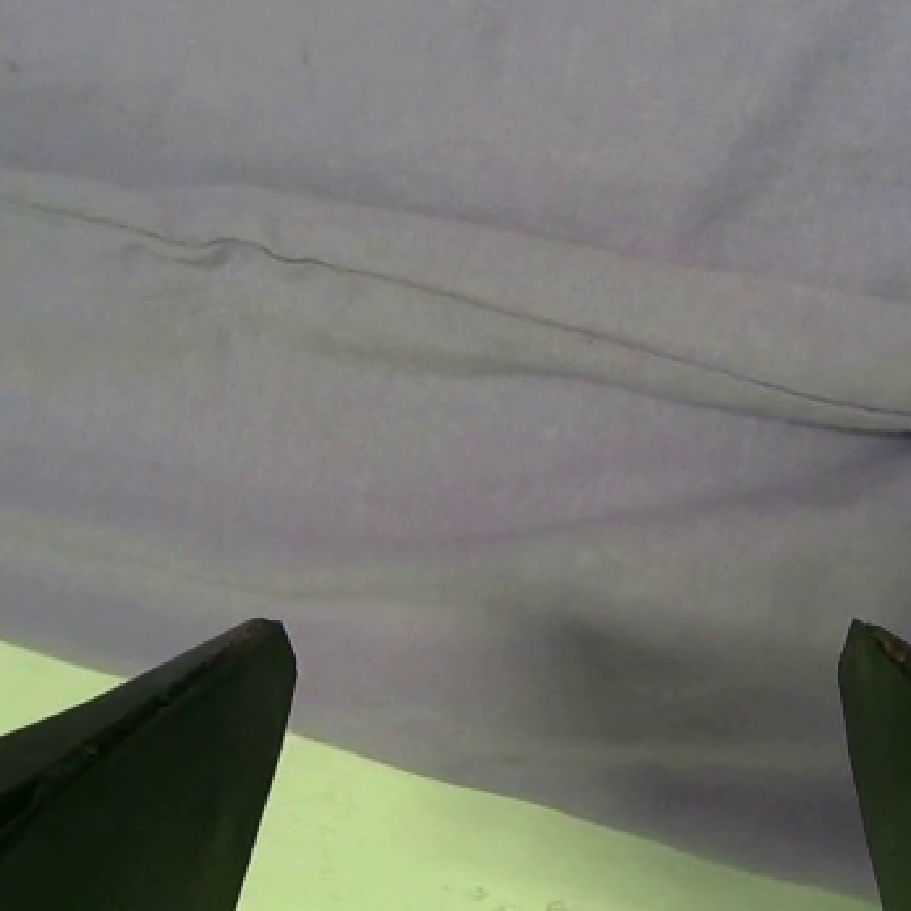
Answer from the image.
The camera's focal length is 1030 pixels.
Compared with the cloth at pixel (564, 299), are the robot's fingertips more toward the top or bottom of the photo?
Bottom.
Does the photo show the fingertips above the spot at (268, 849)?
Yes.
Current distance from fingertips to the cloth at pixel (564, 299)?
Roughly 87 mm.
